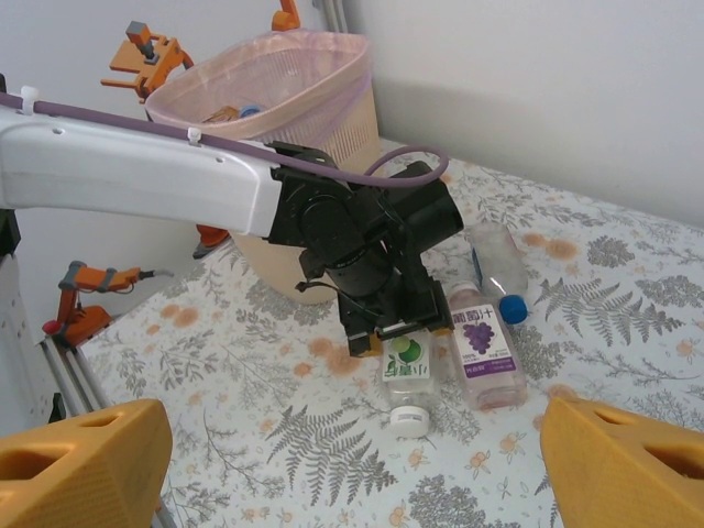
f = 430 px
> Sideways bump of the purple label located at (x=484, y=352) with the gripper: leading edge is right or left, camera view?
right
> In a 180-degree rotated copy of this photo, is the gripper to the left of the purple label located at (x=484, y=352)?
no
